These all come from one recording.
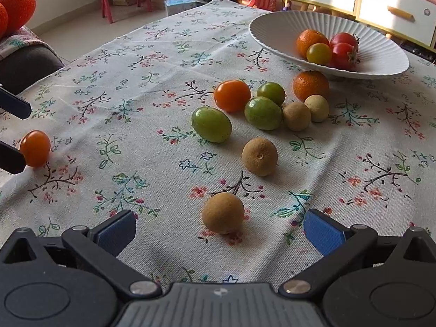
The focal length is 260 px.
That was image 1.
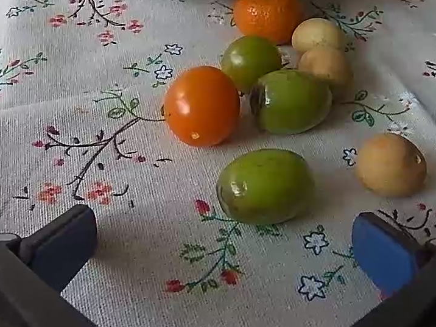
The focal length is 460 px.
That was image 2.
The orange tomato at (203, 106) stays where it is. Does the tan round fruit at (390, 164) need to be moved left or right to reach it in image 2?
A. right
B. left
B
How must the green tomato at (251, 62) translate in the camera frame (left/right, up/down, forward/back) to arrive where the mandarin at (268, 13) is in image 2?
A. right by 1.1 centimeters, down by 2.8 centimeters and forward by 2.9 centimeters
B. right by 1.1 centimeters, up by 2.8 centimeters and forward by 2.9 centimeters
B
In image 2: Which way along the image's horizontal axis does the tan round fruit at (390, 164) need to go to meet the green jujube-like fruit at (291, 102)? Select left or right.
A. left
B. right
A
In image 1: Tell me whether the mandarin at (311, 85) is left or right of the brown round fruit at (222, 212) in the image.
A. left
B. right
B
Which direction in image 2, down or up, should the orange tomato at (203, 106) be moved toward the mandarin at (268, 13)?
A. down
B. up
B
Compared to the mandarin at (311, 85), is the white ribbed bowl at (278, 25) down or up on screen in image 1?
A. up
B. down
A
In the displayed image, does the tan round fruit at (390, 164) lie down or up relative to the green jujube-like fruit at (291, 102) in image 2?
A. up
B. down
B
